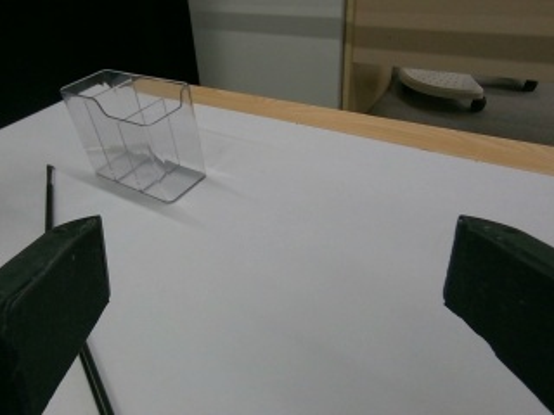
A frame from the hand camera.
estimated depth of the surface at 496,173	37.2 centimeters
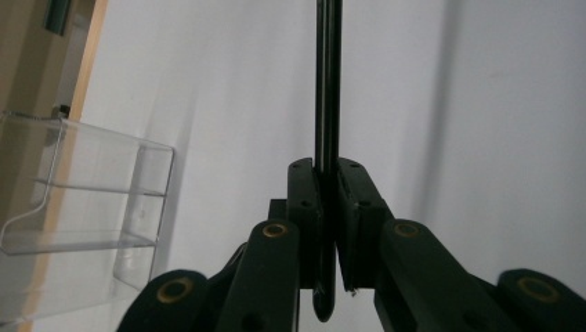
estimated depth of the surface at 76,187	19.7 centimeters
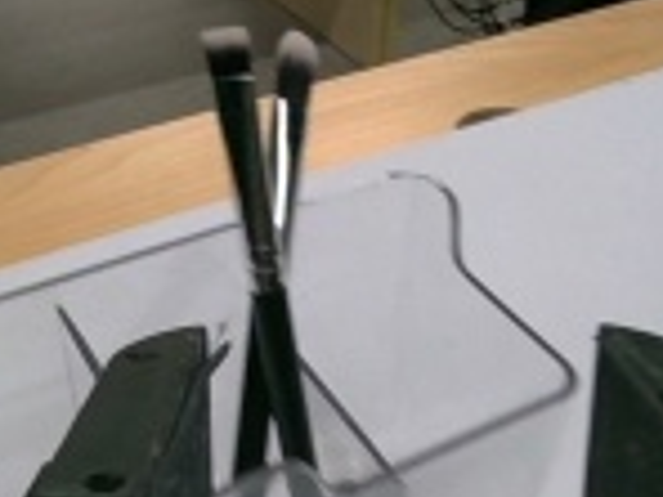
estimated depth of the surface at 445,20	190.6 centimeters
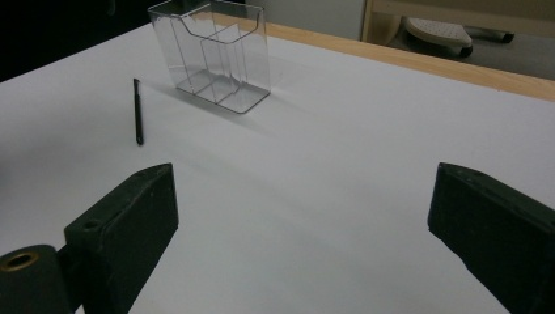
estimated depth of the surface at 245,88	31.8 centimeters
